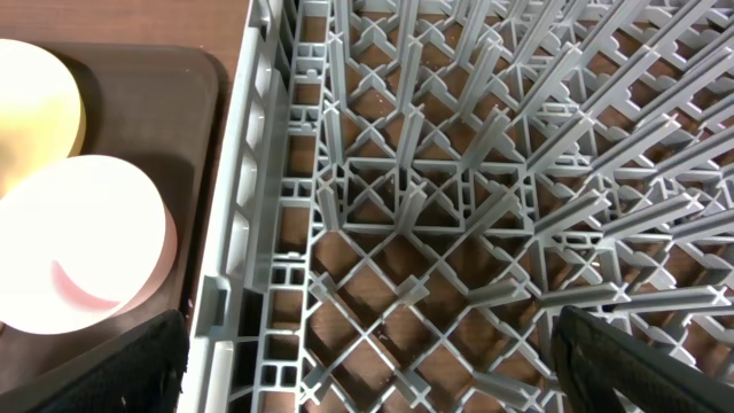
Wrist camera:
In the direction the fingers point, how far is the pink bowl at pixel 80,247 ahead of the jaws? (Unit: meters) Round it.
0.17 meters

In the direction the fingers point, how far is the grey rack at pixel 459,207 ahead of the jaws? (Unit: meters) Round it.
0.19 meters

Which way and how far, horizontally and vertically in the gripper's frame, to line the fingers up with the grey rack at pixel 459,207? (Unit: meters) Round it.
right: 0.07 meters, down: 0.05 meters

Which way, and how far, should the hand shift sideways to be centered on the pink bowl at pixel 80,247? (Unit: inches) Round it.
left: 9 inches

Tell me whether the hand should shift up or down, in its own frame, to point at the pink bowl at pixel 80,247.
down

